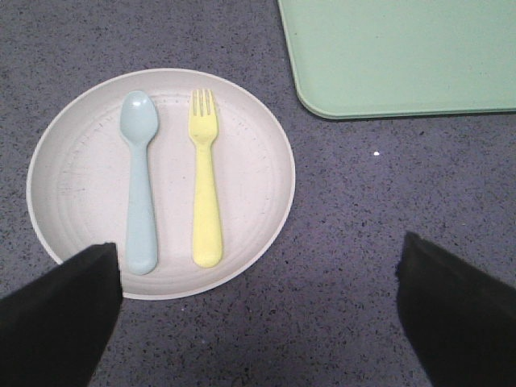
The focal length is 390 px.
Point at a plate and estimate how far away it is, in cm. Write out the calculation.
Location: (77, 179)
Opposite edges: (49, 125), (275, 238)
Apparent span = √((275 − 49)² + (238 − 125)²) = 253 px
Real span ≈ 19.7 cm
Depth = focal length × real span / apparent span = 390 × 19.7 / 253 = 30.4 cm
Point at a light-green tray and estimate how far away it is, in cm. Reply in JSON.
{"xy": [369, 58], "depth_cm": 41.5}
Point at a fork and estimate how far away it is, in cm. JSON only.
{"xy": [203, 124], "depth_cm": 35.1}
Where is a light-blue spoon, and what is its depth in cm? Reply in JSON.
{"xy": [139, 116], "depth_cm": 34.2}
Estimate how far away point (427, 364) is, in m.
0.09
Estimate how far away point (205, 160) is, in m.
0.33
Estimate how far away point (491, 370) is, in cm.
7.0
